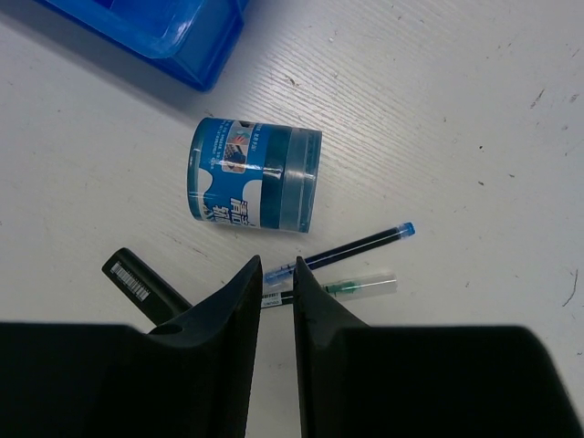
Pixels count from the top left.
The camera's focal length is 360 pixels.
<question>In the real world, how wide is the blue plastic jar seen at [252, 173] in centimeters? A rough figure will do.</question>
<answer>Looks like 7 cm.</answer>
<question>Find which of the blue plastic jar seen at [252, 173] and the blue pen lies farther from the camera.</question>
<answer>Farther: the blue pen</answer>
